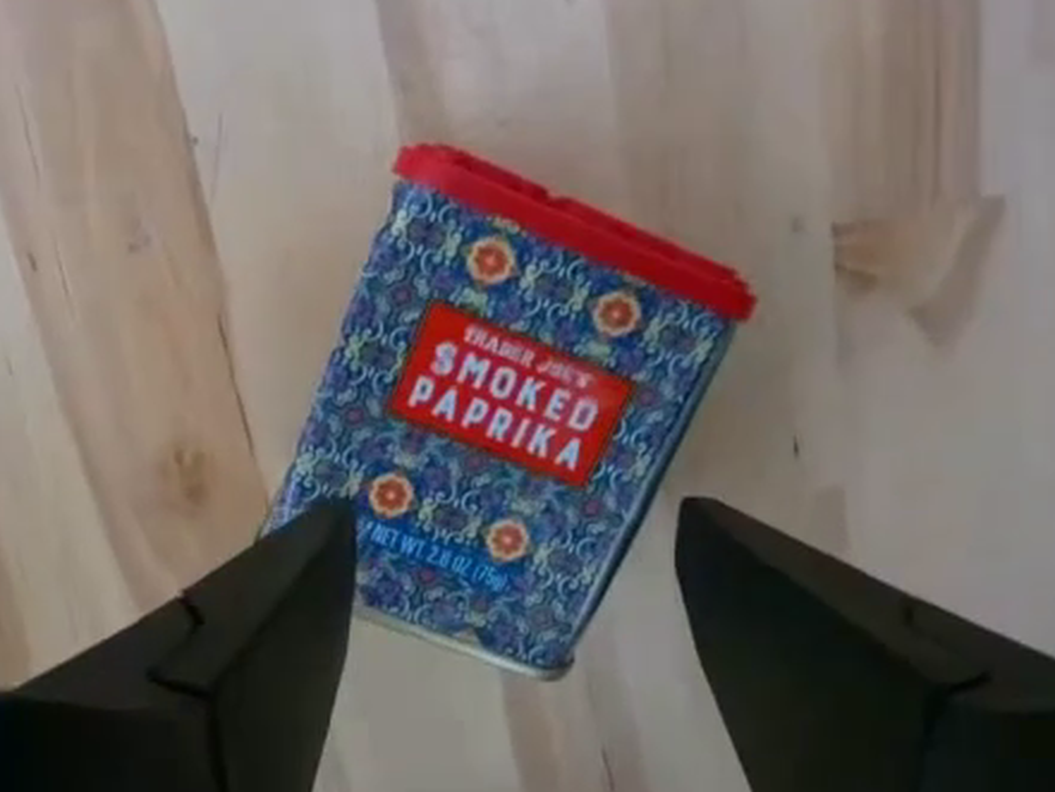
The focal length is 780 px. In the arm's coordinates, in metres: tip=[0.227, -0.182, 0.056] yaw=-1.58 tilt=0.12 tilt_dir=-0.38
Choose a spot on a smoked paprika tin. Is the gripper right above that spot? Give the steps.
Smoked paprika tin: at (537, 326)
Where the gripper would land: (505, 469)
Offset right in the image ~ 0.005 m
Offset up in the image ~ 0.025 m
Image right, in the arm's axes = (cos(yaw), sin(yaw)) = (cos(-1.58), sin(-1.58)) = (-0.009, -1.000)
Image up, in the arm's axes = (-sin(yaw), cos(yaw)) = (1.000, -0.009)
Move = offset right * image right + offset up * image up = 0.005 * (-0.009, -1.000) + 0.025 * (1.000, -0.009) = (0.025, -0.005) m
Target = tip + move = (0.227, -0.182) + (0.025, -0.005) = (0.252, -0.187) m
Length of the move = sqrt(0.025**2 + (-0.005)**2) = 0.025 m
Lined up (within 0.02 m)? 0.025 >= 0.02, so no
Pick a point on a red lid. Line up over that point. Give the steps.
Red lid: at (431, 166)
Where the gripper would land: (505, 469)
Offset right in the image ~ -0.012 m
Offset up in the image ~ 0.050 m
Image right, in the arm's axes = (cos(yaw), sin(yaw)) = (cos(-1.58), sin(-1.58)) = (-0.009, -1.000)
Image up, in the arm's axes = (-sin(yaw), cos(yaw)) = (1.000, -0.009)
Move = offset right * image right + offset up * image up = -0.012 * (-0.009, -1.000) + 0.050 * (1.000, -0.009) = (0.050, 0.012) m
Target = tip + move = (0.227, -0.182) + (0.050, 0.012) = (0.277, -0.170) m
Length of the move = sqrt(0.050**2 + 0.012**2) = 0.051 m
Lined up before moving (within 0.02 m)? 0.051 >= 0.02, so no
